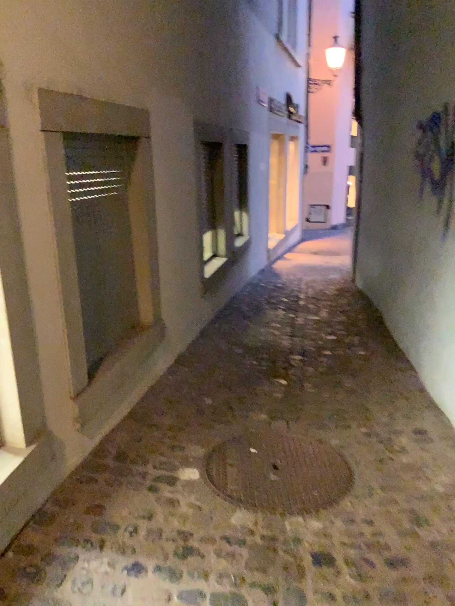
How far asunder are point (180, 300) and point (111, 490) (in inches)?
72.1

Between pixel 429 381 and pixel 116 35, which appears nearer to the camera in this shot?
pixel 116 35

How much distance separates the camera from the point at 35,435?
1999 millimetres

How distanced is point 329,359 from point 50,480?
2.34 m

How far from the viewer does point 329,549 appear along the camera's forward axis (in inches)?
72.7

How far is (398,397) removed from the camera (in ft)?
10.3

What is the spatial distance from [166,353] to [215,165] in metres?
2.07

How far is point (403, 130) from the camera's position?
4.22 meters

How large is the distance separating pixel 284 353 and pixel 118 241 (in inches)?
67.7

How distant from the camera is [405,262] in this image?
4.00 m

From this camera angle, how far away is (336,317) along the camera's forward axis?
500 centimetres

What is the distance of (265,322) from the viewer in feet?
16.0

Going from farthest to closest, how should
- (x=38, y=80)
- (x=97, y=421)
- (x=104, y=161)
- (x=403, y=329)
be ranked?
(x=403, y=329)
(x=104, y=161)
(x=97, y=421)
(x=38, y=80)

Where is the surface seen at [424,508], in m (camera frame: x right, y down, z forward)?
(0.81, 0.87, 2.06)

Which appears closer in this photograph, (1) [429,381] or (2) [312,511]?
(2) [312,511]

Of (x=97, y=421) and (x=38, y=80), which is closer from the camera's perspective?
(x=38, y=80)

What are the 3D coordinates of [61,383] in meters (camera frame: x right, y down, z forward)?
(-0.71, 0.37, 2.16)

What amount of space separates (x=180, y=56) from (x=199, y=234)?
137 centimetres

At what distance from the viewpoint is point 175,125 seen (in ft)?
11.6

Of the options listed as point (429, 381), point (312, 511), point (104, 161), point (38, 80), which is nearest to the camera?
point (38, 80)

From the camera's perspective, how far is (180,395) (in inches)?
124

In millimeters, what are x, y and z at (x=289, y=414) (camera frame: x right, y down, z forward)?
(368, 693, 2963)

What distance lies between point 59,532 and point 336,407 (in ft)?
5.71
